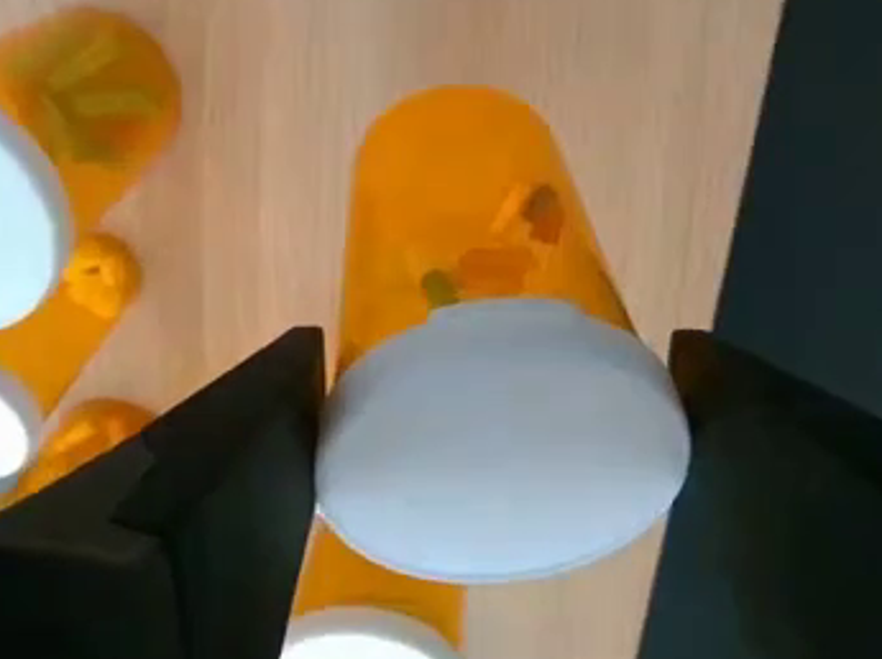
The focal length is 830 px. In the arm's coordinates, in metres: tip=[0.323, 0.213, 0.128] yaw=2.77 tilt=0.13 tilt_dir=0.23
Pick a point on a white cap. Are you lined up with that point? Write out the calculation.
White cap: at (504, 443)
Spot straight below the gripper: (510, 370)
Gap right in the image ≈ 0.000 m
Gap up in the image ≈ 0.005 m, after correcting for the viewing angle (in raw pixels, the point is below the landing spot)
Image right, in the arm's axes = (cos(yaw), sin(yaw)) = (cos(2.77), sin(2.77)) = (-0.932, 0.363)
Image up, in the arm's axes = (-sin(yaw), cos(yaw)) = (-0.363, -0.932)
Move = gap right × image right + gap up × image up = 0.000 × (-0.932, 0.363) + 0.005 × (-0.363, -0.932) = (-0.002, -0.005) m
Goal = tip + move = (0.323, 0.213) + (-0.002, -0.005) = (0.321, 0.208) m
Length of the move = √((-0.002)² + (-0.005)²) = 0.005 m
Lined up (within 0.02 m)? 0.005 < 0.02, so yes
